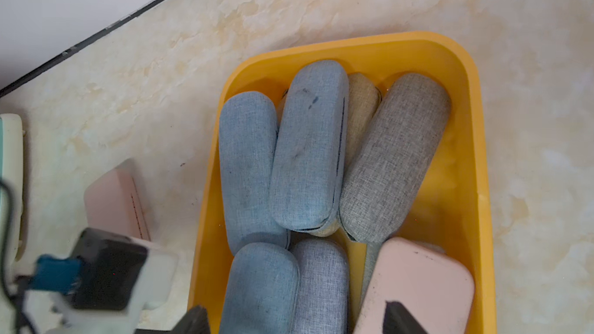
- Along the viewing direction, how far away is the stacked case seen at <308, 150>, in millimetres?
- 256 millimetres
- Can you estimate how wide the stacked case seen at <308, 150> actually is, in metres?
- 0.065 metres
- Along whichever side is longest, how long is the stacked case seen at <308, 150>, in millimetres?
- 159 millimetres
